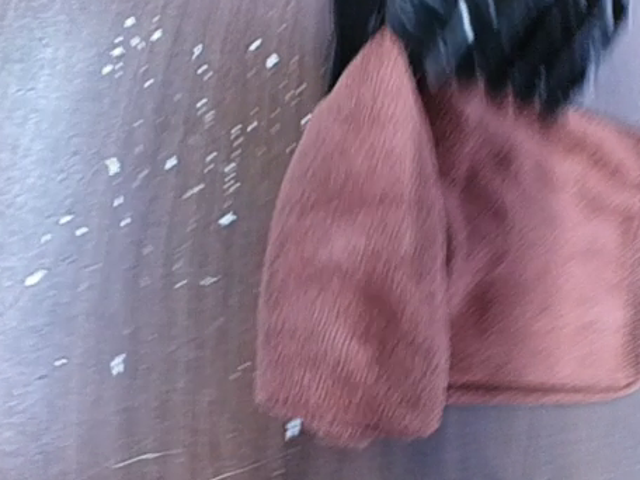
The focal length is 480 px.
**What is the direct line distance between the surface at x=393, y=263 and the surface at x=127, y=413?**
10.1 cm

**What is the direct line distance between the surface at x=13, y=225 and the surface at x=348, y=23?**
12.9 cm

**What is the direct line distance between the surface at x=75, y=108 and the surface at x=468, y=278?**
16.6 cm

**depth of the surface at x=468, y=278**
18.5 cm

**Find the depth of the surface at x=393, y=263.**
12.0 cm

